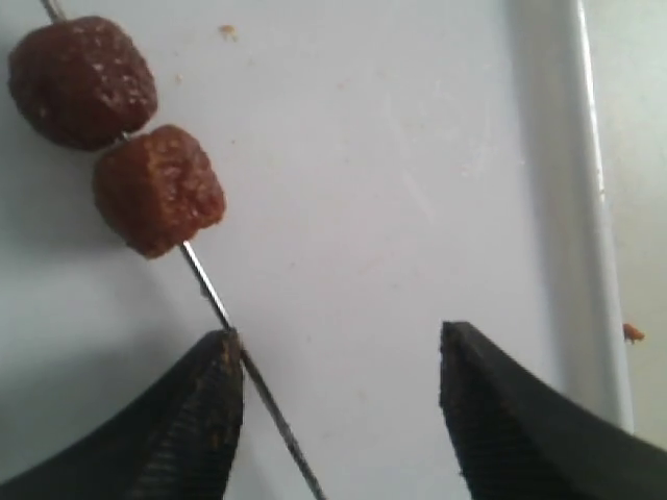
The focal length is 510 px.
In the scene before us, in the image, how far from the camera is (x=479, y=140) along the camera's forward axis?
0.152 m

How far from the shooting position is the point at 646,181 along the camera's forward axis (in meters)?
0.179

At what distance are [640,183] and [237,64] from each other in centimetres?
14.2

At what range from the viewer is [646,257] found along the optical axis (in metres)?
0.184

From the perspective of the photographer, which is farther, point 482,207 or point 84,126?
point 482,207

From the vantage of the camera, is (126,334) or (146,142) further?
(126,334)

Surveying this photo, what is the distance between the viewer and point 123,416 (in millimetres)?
81

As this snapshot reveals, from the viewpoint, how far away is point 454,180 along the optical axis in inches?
5.97

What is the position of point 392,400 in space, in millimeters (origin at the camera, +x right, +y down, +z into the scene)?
(18, 53, 156)

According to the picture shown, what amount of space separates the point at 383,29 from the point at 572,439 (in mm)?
107

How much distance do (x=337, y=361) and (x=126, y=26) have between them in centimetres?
10.2

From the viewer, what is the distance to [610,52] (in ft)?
0.542

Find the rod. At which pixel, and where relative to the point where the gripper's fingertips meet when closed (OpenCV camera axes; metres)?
(210, 295), offset (-0.033, -0.014, 0.013)

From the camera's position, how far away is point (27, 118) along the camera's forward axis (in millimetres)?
103

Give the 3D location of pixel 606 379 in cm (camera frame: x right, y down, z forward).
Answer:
(9.5, 5.3, 18.0)

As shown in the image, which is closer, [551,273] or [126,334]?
[126,334]

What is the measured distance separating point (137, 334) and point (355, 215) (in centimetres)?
6.4

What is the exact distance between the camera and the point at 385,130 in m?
0.142
